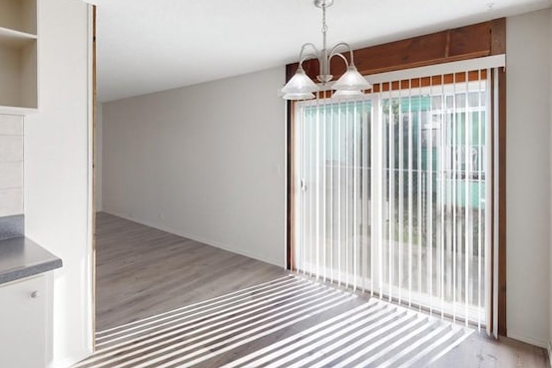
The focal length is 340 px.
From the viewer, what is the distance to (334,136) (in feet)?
11.9

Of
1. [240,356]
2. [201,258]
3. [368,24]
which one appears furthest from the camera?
[201,258]

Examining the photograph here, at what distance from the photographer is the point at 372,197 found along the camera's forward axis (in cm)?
337

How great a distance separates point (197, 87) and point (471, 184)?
4035 mm

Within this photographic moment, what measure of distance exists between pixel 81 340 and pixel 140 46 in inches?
105

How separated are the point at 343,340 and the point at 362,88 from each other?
6.08 ft

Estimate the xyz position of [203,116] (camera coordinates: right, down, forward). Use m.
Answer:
(-1.13, -1.05, 5.26)

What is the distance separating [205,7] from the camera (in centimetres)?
246

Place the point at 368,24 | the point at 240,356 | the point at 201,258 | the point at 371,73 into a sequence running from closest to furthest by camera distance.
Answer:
the point at 240,356 < the point at 368,24 < the point at 371,73 < the point at 201,258

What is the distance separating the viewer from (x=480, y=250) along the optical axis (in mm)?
2810

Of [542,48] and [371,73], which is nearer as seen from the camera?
[542,48]

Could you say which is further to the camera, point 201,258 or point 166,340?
point 201,258

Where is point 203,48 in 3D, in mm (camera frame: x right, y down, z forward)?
(-733, -1356, 3408)

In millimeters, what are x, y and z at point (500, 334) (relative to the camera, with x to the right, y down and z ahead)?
(1751, 1180, 2721)

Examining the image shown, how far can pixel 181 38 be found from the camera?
3.11m

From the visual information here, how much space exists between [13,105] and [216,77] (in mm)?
3142

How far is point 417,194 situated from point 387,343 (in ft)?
4.20

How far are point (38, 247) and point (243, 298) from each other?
2015 mm

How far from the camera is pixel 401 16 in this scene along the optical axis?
2681 millimetres

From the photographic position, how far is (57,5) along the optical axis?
2133mm

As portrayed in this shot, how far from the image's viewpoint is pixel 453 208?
291 centimetres

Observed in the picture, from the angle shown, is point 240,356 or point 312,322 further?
point 312,322

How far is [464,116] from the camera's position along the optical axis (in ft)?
9.26
